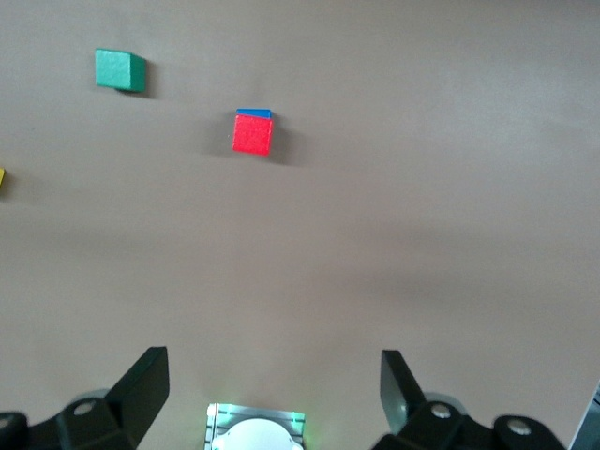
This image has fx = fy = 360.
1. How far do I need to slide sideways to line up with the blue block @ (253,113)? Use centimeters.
Left by 5.6 centimeters
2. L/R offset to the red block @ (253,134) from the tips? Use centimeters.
Left by 5.4 centimeters
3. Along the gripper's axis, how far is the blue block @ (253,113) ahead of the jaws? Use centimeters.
Around 38.3 centimeters
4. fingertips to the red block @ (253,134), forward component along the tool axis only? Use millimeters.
Around 366 millimeters
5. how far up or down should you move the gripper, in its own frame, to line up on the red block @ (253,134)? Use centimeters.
Up by 14.8 centimeters
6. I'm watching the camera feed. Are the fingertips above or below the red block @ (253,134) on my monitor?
Below
